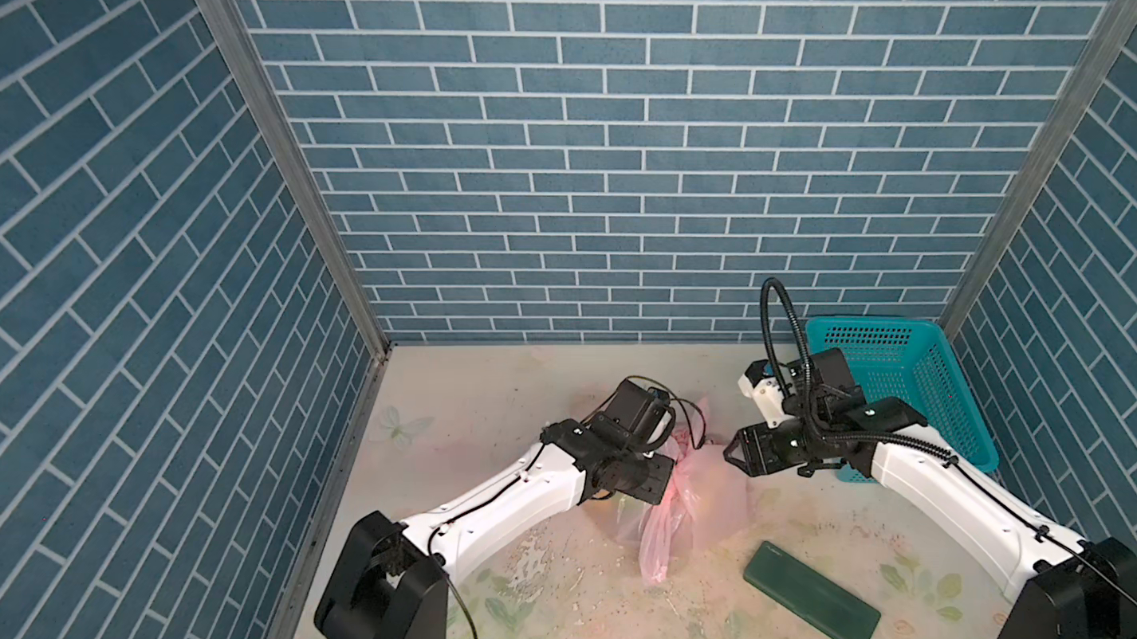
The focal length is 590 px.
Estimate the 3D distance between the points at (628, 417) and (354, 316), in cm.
79.1
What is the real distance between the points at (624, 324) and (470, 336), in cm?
33.8
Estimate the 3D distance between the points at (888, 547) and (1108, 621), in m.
0.487
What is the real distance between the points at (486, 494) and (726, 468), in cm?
59.6
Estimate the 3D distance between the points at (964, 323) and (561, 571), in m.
0.939
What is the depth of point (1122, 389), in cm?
80.5
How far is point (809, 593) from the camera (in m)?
0.885
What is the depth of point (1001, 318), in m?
1.076
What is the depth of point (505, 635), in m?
0.862
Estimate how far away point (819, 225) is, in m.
1.062
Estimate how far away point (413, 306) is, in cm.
121.0
